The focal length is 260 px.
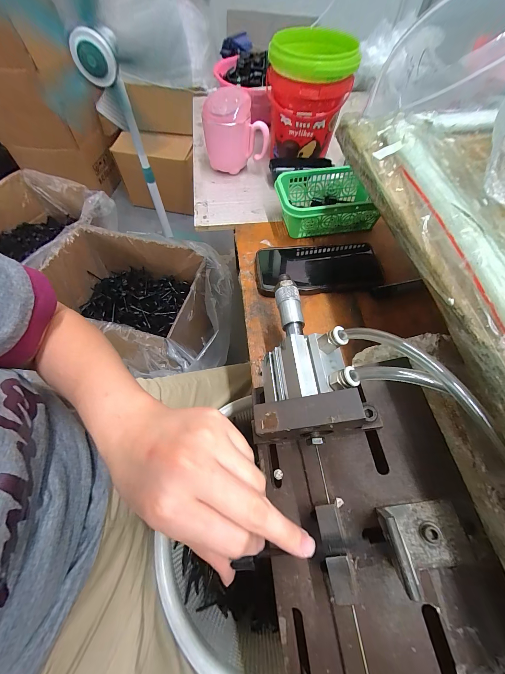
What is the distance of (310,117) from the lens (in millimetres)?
403

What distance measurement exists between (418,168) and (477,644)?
0.327 metres

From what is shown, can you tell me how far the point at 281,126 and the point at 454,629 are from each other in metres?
0.599

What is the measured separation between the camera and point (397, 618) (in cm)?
16.3

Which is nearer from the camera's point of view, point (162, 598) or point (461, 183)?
point (461, 183)

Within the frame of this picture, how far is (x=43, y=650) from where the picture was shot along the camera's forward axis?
0.237 metres

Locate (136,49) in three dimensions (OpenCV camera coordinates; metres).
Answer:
(-0.620, -1.532, 1.372)

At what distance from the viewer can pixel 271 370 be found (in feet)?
0.729

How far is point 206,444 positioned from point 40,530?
0.200 meters

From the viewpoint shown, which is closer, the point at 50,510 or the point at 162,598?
the point at 50,510

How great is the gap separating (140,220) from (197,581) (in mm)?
1637

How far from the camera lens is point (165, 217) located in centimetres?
114.1

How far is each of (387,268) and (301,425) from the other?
1.028ft

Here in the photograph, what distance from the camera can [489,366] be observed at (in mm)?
144

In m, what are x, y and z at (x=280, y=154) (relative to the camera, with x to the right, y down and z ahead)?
(0.051, -0.334, 0.472)

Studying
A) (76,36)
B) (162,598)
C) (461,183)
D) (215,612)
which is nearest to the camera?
(461,183)

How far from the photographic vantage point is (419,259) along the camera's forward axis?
18.7 cm

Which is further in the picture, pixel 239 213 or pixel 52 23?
pixel 52 23

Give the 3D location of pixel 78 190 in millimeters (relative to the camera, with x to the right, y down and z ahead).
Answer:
(-617, -516, 909)

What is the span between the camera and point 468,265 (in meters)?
0.164

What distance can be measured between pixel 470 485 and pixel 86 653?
0.399 metres

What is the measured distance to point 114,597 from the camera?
0.291 meters

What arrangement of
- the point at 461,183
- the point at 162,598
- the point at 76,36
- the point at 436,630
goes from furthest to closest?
the point at 76,36
the point at 162,598
the point at 461,183
the point at 436,630
